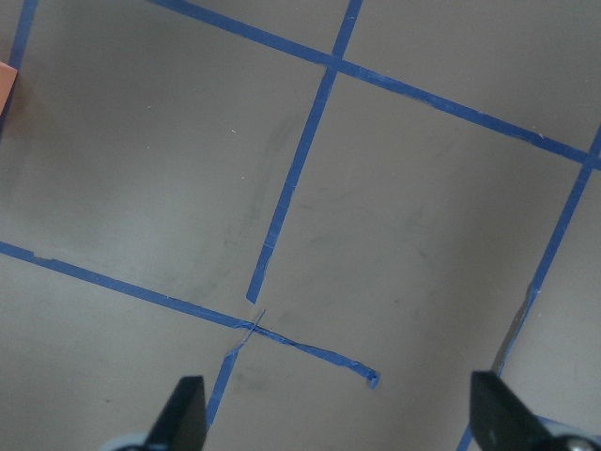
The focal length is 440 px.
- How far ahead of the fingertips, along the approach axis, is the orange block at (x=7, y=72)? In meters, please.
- The orange block at (x=7, y=72): 0.196 meters.
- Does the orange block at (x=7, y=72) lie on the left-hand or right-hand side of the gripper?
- I'm going with left.
